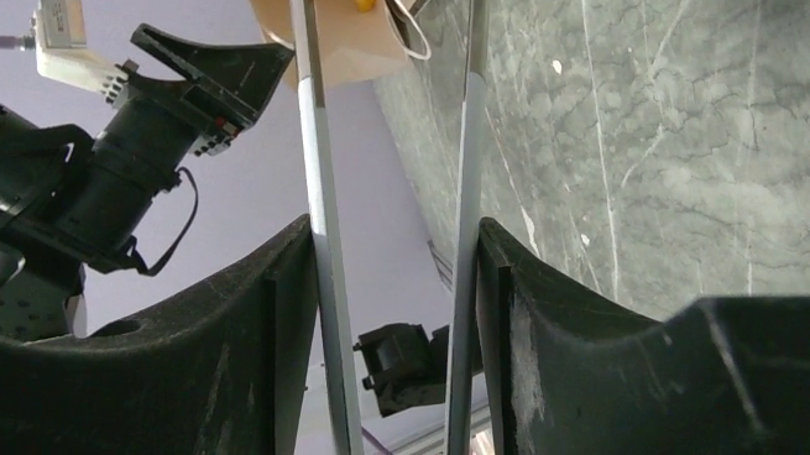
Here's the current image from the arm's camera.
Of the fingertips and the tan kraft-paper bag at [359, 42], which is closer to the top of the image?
The tan kraft-paper bag at [359, 42].
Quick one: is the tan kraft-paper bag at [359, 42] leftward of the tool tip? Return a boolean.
true
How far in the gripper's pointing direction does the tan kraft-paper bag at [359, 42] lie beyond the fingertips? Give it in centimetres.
Approx. 32.9 centimetres.
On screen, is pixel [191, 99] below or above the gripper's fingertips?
Above.
